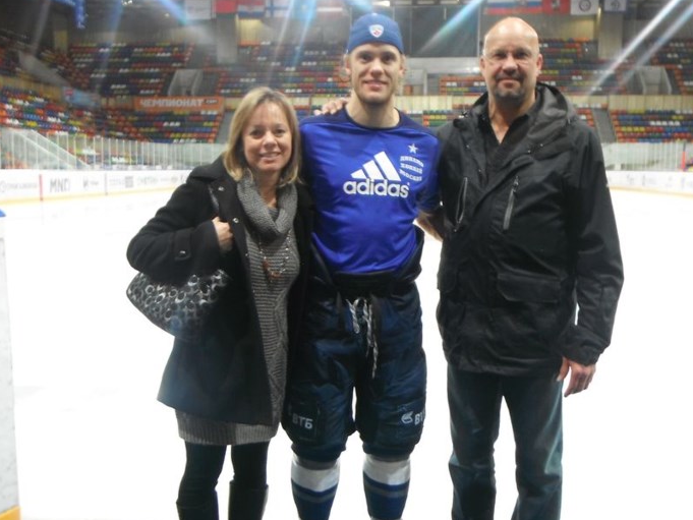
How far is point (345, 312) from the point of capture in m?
1.72

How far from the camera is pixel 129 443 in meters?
2.70

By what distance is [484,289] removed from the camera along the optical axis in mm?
1733

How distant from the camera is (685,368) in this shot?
11.7 ft

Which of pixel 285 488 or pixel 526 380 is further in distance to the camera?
pixel 285 488

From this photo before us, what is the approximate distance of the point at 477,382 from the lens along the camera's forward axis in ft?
5.89

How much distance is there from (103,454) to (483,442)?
145cm

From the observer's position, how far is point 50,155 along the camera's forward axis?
12.6 metres

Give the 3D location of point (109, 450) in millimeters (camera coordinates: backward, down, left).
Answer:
(-2640, 675, 840)

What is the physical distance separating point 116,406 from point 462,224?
193 centimetres

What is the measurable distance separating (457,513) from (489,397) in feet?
1.02

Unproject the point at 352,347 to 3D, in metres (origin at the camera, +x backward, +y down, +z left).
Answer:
(-1.74, 0.21, -0.01)

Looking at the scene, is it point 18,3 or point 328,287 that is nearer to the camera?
point 328,287

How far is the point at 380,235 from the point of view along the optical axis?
68.2 inches

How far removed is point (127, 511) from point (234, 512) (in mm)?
590

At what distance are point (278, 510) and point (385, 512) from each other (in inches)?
19.9

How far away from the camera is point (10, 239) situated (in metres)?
7.94

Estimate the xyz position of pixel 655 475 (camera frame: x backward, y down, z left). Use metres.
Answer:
(-2.41, 0.71, -1.02)

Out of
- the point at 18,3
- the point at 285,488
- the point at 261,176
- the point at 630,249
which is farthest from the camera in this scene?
the point at 18,3

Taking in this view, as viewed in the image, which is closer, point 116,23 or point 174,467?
point 174,467

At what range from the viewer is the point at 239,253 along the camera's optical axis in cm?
162

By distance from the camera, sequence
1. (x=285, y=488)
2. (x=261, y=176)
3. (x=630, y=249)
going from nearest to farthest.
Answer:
(x=261, y=176)
(x=285, y=488)
(x=630, y=249)

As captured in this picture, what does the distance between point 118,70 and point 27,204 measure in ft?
62.2
